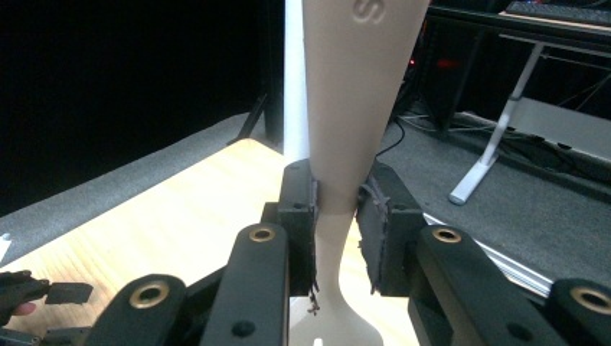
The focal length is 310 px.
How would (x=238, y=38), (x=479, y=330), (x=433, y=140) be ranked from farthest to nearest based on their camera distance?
(x=433, y=140), (x=238, y=38), (x=479, y=330)

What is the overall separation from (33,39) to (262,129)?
104.9 centimetres

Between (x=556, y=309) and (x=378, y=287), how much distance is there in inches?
1.55

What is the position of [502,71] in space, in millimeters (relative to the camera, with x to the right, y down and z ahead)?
(1141, -590, 1788)

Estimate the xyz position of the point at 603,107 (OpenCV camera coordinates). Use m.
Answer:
(1.370, -0.304, 1.425)

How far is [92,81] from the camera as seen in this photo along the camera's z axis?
1133 mm

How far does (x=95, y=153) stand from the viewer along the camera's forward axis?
1.262 meters

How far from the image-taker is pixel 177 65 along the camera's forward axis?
52.71 inches

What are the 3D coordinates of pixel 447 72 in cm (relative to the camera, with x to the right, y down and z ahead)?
(76.7, -54.0, 166.5)

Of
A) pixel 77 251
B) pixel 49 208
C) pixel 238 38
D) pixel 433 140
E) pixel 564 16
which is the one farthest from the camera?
pixel 433 140

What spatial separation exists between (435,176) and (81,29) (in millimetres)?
1572

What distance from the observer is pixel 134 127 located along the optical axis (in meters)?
1.327

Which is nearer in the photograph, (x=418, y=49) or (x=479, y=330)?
(x=479, y=330)

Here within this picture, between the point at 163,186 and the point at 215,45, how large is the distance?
107.2 centimetres

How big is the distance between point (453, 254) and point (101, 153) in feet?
4.896

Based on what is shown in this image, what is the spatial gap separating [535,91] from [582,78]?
7.02 inches

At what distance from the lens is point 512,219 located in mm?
1324

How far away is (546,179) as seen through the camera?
153.9 cm

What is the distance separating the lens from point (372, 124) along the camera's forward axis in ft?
0.248

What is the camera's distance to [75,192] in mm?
1330

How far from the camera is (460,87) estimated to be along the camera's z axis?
1531 millimetres

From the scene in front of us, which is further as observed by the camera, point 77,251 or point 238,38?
point 238,38
